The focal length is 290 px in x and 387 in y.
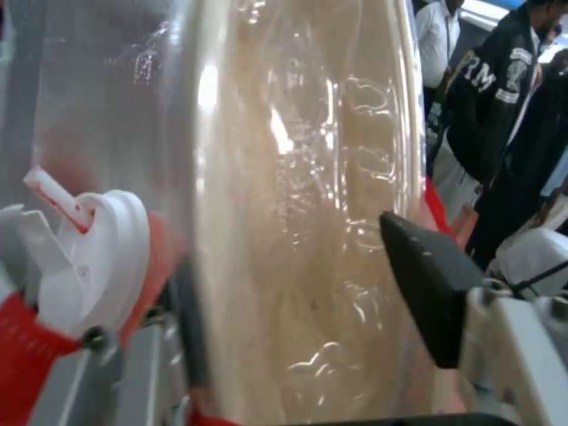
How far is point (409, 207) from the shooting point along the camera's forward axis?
0.15 m

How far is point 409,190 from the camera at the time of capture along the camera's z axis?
157 mm

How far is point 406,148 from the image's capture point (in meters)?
0.16

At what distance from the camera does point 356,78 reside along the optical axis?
0.549 ft

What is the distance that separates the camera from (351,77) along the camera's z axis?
6.60 inches

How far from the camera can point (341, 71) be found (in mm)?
168

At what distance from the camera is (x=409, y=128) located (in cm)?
16.0

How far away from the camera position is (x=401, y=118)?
0.527 ft
